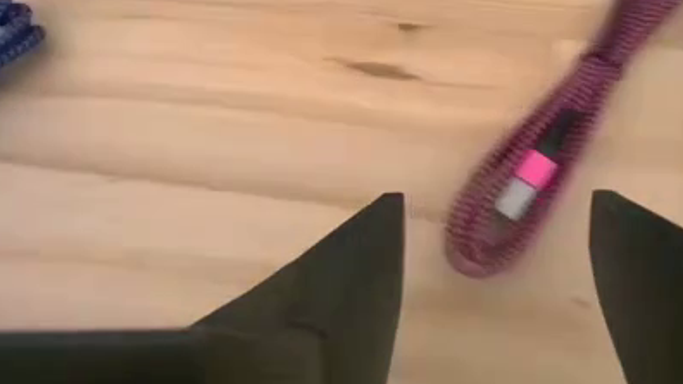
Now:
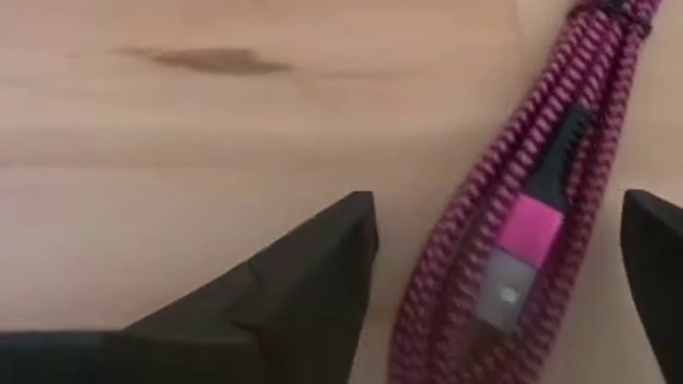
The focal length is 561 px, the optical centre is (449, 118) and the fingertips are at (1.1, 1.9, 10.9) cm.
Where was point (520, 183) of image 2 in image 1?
[532, 144]
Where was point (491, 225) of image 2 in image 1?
[509, 168]
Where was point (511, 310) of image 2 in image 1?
[517, 209]
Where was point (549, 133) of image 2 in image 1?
[553, 119]
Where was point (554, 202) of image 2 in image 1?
[551, 156]
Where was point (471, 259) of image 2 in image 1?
[496, 183]
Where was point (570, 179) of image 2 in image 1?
[562, 147]
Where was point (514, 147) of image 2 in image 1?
[532, 124]
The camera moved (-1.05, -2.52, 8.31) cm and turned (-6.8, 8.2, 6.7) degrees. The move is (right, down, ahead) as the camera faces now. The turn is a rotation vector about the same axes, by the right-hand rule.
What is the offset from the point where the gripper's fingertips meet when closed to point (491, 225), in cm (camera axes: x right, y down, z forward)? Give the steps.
Same point in image 1: (509, 168)
Lens distortion: small
With the camera's turn undone = (509, 168) rotated by (6.8, -8.2, -6.7) degrees = (430, 99)
Shift in y = 99 - 225 = -126 px
Pixels from centre = 99 - 118 = -19 px
Depth = (focal length * move down - pixels from centre * move ahead) / shift = (561 * (-2.52) - (-19) * 8.31) / (-126) = (-1413.72 - (-157.89)) / (-126) = -1255.83 / (-126) = 10.0 cm
Right of the camera = (x - centre x) * depth / focal length = (491 - 449) * 10.0 / 561 = 0.7 cm
Down from the camera = (y - centre y) * depth / focal length = (225 - 118) * 10.0 / 561 = 1.9 cm
From the fingertips = (right, down, depth) - fingertips = (0.7, 1.9, 10.0) - (1.1, 1.9, 10.9) = (-0.4, 0.0, -0.9) cm
Between the fingers? yes
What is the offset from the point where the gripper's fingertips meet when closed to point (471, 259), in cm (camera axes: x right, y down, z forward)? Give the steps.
Same point in image 1: (496, 183)
Lens distortion: small
With the camera's turn undone = (496, 183) rotated by (6.8, -8.2, -6.7) degrees = (419, 115)
Shift in y = 115 - 259 = -144 px
Pixels from centre = 115 - 118 = -3 px
Depth = (focal length * move down - pixels from centre * move ahead) / shift = (561 * (-2.52) - (-3) * 8.31) / (-144) = (-1413.72 - (-24.93)) / (-144) = -1388.79 / (-144) = 9.6 cm
Right of the camera = (x - centre x) * depth / focal length = (471 - 449) * 9.6 / 561 = 0.4 cm
Down from the camera = (y - centre y) * depth / focal length = (259 - 118) * 9.6 / 561 = 2.4 cm
From the fingertips = (right, down, depth) - fingertips = (0.4, 2.4, 9.6) - (1.1, 1.9, 10.9) = (-0.7, 0.5, -1.3) cm
Between the fingers? yes
